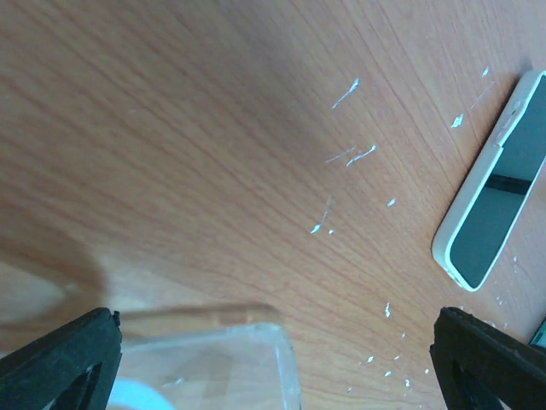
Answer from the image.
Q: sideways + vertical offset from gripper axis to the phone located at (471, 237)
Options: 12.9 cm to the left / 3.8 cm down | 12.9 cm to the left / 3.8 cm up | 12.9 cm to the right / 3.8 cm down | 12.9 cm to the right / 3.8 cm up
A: 12.9 cm to the right / 3.8 cm down
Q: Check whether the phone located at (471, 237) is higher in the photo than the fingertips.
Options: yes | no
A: yes
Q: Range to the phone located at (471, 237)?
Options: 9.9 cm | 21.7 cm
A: 21.7 cm
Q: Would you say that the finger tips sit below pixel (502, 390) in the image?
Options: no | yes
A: no
